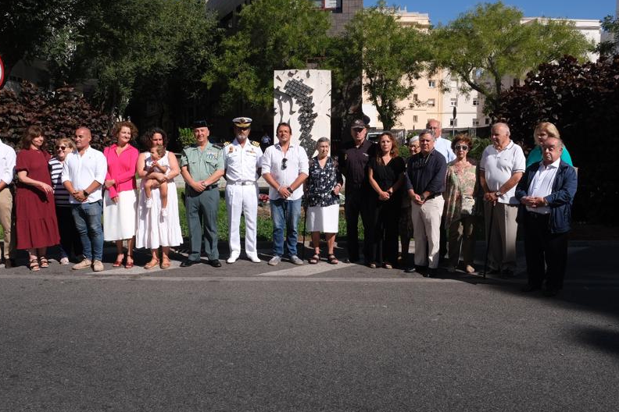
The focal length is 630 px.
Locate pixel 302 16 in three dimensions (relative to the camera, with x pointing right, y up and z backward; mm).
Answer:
(-405, 11309, -37536)

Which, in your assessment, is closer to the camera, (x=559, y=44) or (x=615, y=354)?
(x=615, y=354)

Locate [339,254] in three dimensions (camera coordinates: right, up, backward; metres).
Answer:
(0.44, -0.72, -9.38)

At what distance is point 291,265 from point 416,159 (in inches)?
85.3

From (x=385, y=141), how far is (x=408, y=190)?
73 centimetres

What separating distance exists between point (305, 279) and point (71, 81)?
34.8 m

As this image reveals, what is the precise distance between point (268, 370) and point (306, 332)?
936 mm

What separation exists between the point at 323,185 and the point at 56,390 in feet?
17.2

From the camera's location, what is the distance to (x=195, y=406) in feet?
12.6

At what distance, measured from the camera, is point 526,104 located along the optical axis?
490 inches

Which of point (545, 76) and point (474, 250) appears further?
point (545, 76)

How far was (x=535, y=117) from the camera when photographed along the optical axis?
12.3 metres

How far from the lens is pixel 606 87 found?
1139 cm

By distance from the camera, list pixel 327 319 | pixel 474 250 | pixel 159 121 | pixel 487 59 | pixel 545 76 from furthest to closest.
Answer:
pixel 159 121
pixel 487 59
pixel 545 76
pixel 474 250
pixel 327 319

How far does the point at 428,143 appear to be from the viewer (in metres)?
7.90

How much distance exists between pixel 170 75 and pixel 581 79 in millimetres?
38337

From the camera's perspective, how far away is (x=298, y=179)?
862cm

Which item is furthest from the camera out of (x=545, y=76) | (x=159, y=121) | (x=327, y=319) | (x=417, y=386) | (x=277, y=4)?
(x=159, y=121)

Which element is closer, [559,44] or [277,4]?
[277,4]

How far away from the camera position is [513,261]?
783cm

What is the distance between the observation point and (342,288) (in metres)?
7.10

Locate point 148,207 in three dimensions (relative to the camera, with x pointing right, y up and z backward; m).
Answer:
(-2.11, -0.03, -8.14)

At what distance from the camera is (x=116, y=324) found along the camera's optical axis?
552 cm
